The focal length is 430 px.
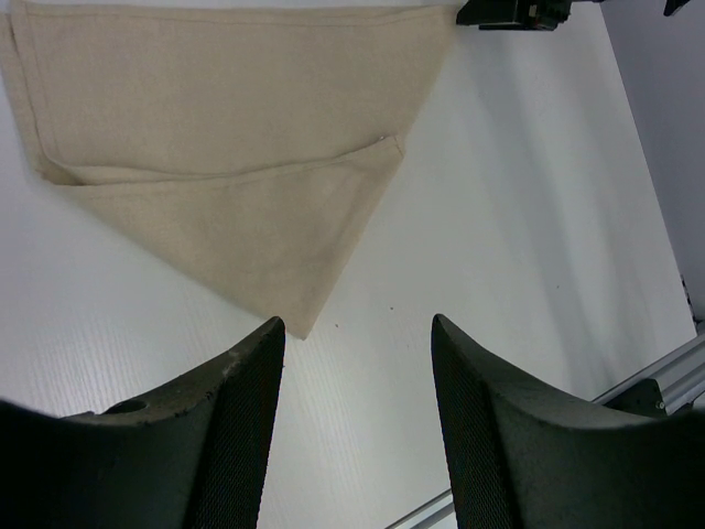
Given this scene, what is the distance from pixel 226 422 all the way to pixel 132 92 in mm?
385

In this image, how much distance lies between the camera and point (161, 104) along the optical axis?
384 millimetres

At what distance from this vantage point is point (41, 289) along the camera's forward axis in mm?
333

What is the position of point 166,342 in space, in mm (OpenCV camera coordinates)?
(-163, 64, 365)

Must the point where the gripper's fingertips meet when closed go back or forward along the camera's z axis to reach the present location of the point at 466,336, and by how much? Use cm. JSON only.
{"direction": "back", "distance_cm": 3.1}

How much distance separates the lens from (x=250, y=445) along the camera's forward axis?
10.1 cm

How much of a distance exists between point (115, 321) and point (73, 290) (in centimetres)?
4.0

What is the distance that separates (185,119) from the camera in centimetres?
39.0

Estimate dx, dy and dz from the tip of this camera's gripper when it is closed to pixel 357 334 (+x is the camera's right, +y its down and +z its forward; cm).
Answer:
(0.0, 5.0, 28.7)

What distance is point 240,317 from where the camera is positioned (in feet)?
1.28

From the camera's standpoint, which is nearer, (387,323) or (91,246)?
(91,246)

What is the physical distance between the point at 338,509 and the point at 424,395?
0.460 ft

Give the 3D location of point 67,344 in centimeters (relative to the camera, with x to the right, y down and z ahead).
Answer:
(-22.9, 6.1, 33.7)

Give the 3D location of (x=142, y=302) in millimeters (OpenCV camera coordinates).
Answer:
(-182, 30, 361)

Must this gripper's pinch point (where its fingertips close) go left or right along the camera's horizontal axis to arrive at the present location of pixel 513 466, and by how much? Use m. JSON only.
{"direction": "right", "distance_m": 0.026}

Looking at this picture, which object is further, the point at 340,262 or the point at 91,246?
the point at 340,262

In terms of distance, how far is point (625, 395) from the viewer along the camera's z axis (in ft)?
1.88

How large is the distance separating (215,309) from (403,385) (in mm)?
206

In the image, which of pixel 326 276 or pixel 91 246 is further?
pixel 326 276

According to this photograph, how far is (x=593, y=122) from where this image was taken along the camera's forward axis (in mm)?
618

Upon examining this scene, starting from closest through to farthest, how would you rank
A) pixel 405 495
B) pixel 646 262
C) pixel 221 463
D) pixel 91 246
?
pixel 221 463 < pixel 91 246 < pixel 405 495 < pixel 646 262

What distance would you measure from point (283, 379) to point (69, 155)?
10.35 inches

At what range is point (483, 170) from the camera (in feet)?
1.72

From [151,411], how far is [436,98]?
508 mm

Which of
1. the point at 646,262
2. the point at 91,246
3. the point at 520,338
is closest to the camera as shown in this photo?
the point at 91,246

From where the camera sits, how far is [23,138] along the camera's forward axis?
1.113 ft

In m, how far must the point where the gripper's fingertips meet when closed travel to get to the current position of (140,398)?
0.08
